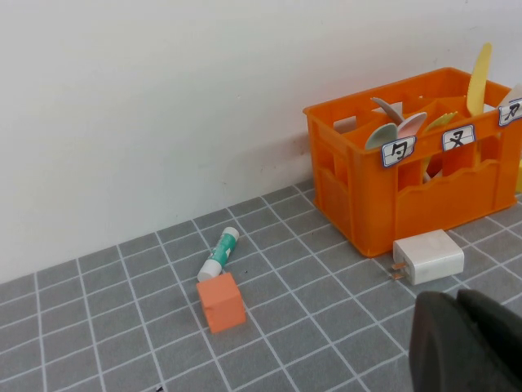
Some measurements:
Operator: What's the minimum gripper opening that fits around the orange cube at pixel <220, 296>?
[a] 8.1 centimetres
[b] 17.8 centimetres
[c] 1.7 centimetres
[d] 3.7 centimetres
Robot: [d] 3.7 centimetres
